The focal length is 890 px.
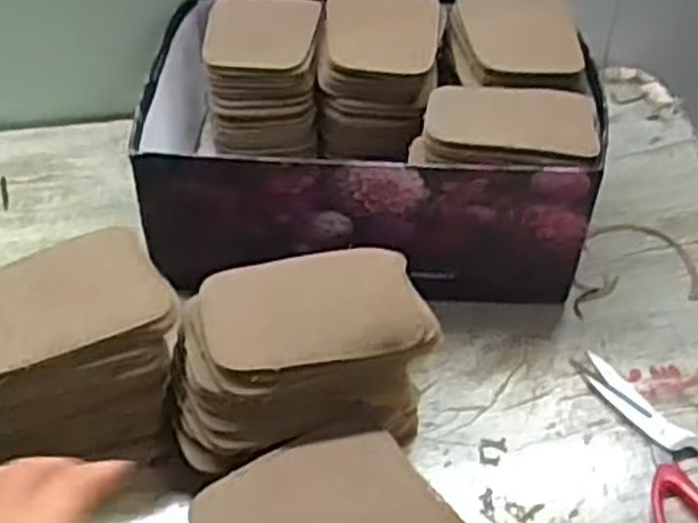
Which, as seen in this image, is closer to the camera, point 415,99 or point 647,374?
point 647,374

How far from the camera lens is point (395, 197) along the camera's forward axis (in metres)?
0.58

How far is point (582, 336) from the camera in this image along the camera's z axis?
2.060 ft

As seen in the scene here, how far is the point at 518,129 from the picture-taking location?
58.7cm

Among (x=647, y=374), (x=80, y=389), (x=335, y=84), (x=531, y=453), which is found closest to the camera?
(x=80, y=389)

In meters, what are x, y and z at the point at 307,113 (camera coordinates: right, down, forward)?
(-0.033, -0.118, 0.701)

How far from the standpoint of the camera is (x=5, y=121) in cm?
88.7

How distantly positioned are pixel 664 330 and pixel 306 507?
1.029 feet

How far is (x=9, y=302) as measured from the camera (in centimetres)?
50.0

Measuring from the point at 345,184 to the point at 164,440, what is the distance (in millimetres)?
196

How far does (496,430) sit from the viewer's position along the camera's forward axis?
562mm

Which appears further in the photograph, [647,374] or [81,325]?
[647,374]

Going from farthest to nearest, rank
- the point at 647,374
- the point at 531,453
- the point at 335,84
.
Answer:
the point at 335,84 → the point at 647,374 → the point at 531,453

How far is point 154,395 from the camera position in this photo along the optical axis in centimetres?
52.4

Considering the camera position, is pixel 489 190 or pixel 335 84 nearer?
pixel 489 190

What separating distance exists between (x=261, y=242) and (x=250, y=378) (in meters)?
0.16

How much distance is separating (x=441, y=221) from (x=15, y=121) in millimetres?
508

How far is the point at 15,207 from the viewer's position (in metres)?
0.73

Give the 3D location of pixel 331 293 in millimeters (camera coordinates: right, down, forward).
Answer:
(-10, 18, 509)

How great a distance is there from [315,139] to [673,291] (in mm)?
304

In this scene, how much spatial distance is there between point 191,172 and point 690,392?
0.36 m

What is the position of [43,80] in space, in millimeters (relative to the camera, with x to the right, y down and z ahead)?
(-309, -183, 889)

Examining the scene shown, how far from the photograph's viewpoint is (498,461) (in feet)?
1.79
